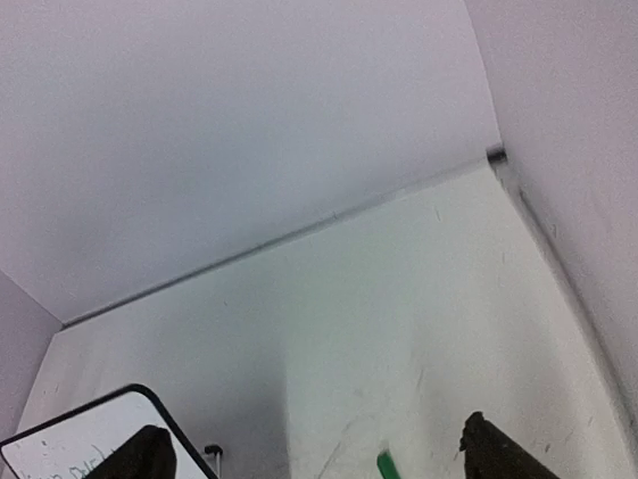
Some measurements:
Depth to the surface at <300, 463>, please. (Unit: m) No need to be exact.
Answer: 0.34 m
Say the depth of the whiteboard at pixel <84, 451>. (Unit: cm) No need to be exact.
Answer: 27 cm
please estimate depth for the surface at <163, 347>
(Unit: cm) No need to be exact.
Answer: 56 cm
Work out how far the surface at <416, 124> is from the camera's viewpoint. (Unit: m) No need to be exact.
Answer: 0.56 m
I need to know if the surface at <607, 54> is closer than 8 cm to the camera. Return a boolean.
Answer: False
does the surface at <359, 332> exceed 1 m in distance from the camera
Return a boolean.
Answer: False
